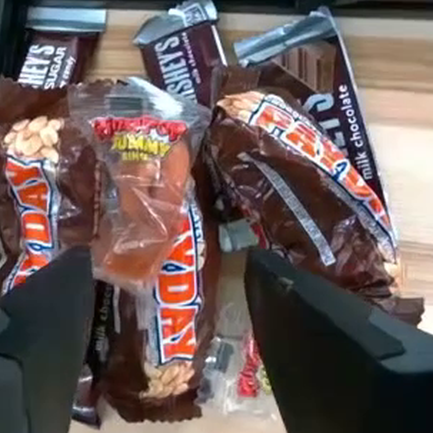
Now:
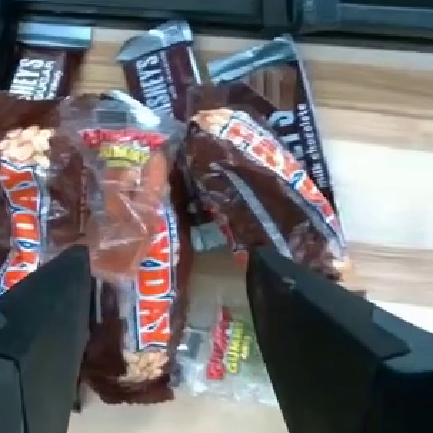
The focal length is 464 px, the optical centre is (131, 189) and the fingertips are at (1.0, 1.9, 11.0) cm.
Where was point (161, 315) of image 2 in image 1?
[186, 325]
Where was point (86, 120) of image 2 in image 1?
[98, 108]
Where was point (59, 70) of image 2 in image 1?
[71, 57]
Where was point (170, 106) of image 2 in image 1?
[193, 92]
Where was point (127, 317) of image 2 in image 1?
[148, 328]
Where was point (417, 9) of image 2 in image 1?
out of view
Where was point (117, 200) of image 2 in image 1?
[133, 197]
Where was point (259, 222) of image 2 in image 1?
[296, 219]
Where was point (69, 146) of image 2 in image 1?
[79, 138]
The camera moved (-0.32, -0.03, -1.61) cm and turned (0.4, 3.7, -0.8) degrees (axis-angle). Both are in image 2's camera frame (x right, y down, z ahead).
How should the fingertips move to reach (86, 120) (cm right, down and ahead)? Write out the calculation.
Match in image 1: (98, 108)
Lens distortion: small
With the camera's turn undone = (98, 108) rotated by (-0.4, -3.7, 0.8) degrees = (69, 110)
Disparity in x = 69 - 86 = -17 px
Pixels from centre = 69 - 131 = -62 px
Depth = (focal length * move right - pixels from centre * move ahead) / disparity = (464 * (-0.32) - (-62) * (-1.61)) / (-17) = (-148.48 - 99.82) / (-17) = -248.3 / (-17) = 14.6 cm
Right of the camera = (x - centre x) * depth / focal length = (86 - 131) * 14.6 / 464 = -1.4 cm
Down from the camera = (y - centre y) * depth / focal length = (120 - 189) * 14.6 / 464 = -2.2 cm
From the fingertips = (right, down, depth) - fingertips = (-1.4, -2.2, 14.6) - (1.0, 1.9, 11.0) = (-2.4, -4.1, 3.6) cm
Between the fingers? no
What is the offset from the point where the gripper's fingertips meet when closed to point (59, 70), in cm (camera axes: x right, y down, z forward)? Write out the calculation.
Match in image 1: (71, 57)
Lens distortion: small
With the camera's turn undone = (71, 57) rotated by (-0.4, -3.7, 0.8) degrees = (42, 58)
Disparity in x = 42 - 59 = -17 px
Pixels from centre = 42 - 131 = -89 px
Depth = (focal length * move right - pixels from centre * move ahead) / disparity = (464 * (-0.32) - (-89) * (-1.61)) / (-17) = (-148.48 - 143.29) / (-17) = -291.77 / (-17) = 17.2 cm
Right of the camera = (x - centre x) * depth / focal length = (59 - 131) * 17.2 / 464 = -2.7 cm
Down from the camera = (y - centre y) * depth / focal length = (70 - 189) * 17.2 / 464 = -4.4 cm
From the fingertips = (right, down, depth) - fingertips = (-2.7, -4.4, 17.2) - (1.0, 1.9, 11.0) = (-3.7, -6.3, 6.2) cm
Between the fingers? no
